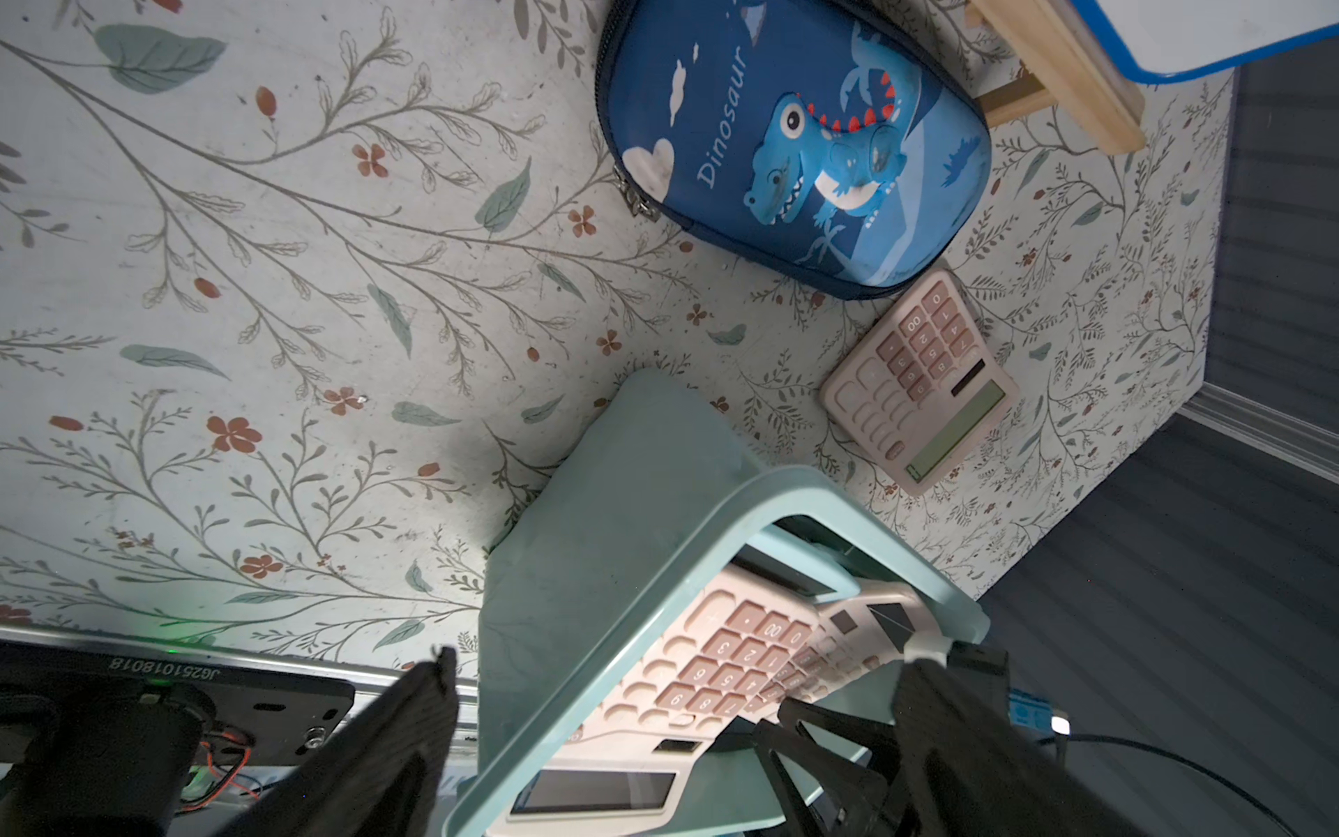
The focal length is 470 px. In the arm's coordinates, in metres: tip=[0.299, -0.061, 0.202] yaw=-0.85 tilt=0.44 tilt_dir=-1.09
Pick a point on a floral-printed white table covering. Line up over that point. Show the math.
Floral-printed white table covering: pixel (341, 289)
Going straight down, the gripper lands at: (512, 329)
Offset right in the image ≈ -0.067 m
Offset up in the image ≈ 0.028 m
Image right, in the arm's axes = (cos(yaw), sin(yaw)) = (cos(-0.85), sin(-0.85)) = (0.660, -0.751)
Image up, in the arm's axes = (-sin(yaw), cos(yaw)) = (0.751, 0.660)
Move = offset right * image right + offset up * image up = -0.067 * (0.660, -0.751) + 0.028 * (0.751, 0.660) = (-0.023, 0.069) m
Target = tip + move = (0.299, -0.061) + (-0.023, 0.069) = (0.276, 0.008) m
Distance to move = sqrt((-0.023)^2 + 0.069^2) = 0.073 m
Lined up already (within 0.02 m)? 0.073 >= 0.02, so no
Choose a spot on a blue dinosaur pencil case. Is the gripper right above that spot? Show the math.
Blue dinosaur pencil case: pixel (788, 126)
Going straight down, the gripper lands at: (512, 329)
Offset right in the image ≈ 0.124 m
Offset up in the image ≈ 0.082 m
Image right, in the arm's axes = (cos(yaw), sin(yaw)) = (cos(-0.85), sin(-0.85)) = (0.660, -0.751)
Image up, in the arm's axes = (-sin(yaw), cos(yaw)) = (0.751, 0.660)
Move = offset right * image right + offset up * image up = 0.124 * (0.660, -0.751) + 0.082 * (0.751, 0.660) = (0.143, -0.039) m
Target = tip + move = (0.299, -0.061) + (0.143, -0.039) = (0.442, -0.100) m
Distance to move = sqrt(0.143^2 + (-0.039)^2) = 0.148 m
Lined up (within 0.02 m)? 0.148 >= 0.02, so no
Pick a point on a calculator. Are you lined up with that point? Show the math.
Calculator: pixel (918, 393)
Going straight down, the gripper lands at: (512, 329)
Offset right in the image ≈ 0.284 m
Offset up in the image ≈ -0.087 m
Image right, in the arm's axes = (cos(yaw), sin(yaw)) = (cos(-0.85), sin(-0.85)) = (0.660, -0.751)
Image up, in the arm's axes = (-sin(yaw), cos(yaw)) = (0.751, 0.660)
Move = offset right * image right + offset up * image up = 0.284 * (0.660, -0.751) + (-0.087) * (0.751, 0.660) = (0.122, -0.271) m
Target = tip + move = (0.299, -0.061) + (0.122, -0.271) = (0.421, -0.332) m
Distance to move = sqrt(0.122^2 + (-0.271)^2) = 0.297 m
Lined up (within 0.02 m)? 0.297 >= 0.02, so no
